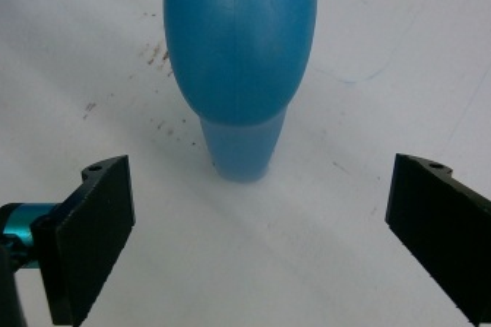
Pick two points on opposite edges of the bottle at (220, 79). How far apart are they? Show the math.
Physical size ≈ 4.2 cm
Opposite edges: (176, 79), (301, 79)
Size in pixels = 301 − 176 = 125 px
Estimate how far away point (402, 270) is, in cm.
22.4
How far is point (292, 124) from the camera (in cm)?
25.5
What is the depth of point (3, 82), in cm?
27.9
